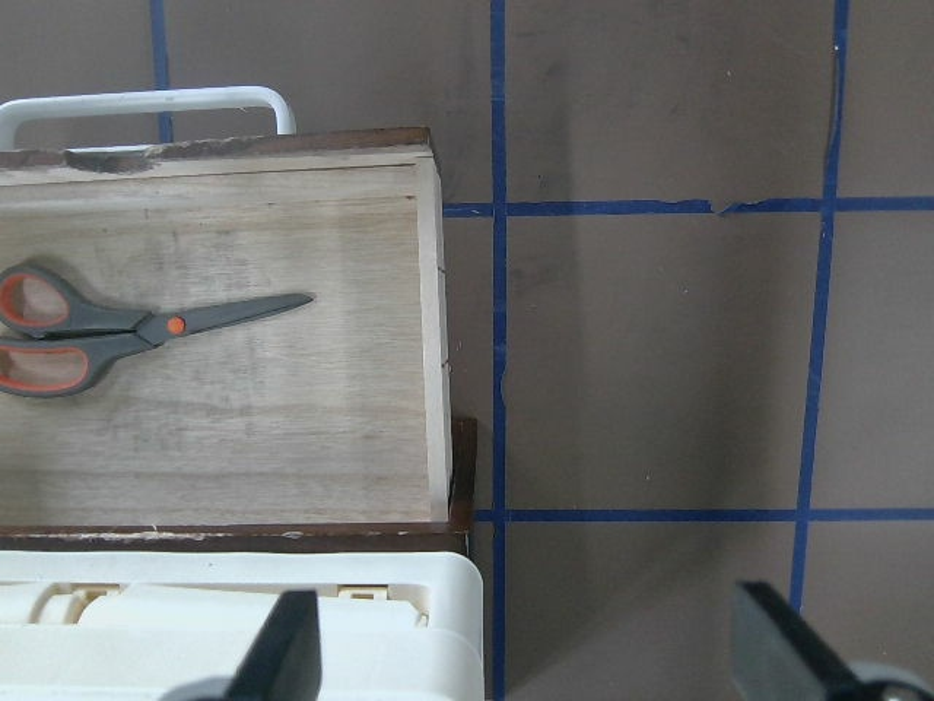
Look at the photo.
To bring the fingertips to the white bar handle, the gripper must move 135 millimetres to the left, 172 millimetres up and 215 millimetres forward.
To bring the fingertips to the scissors, the gripper must move 244 millimetres to the left, 42 millimetres up and 240 millimetres forward.
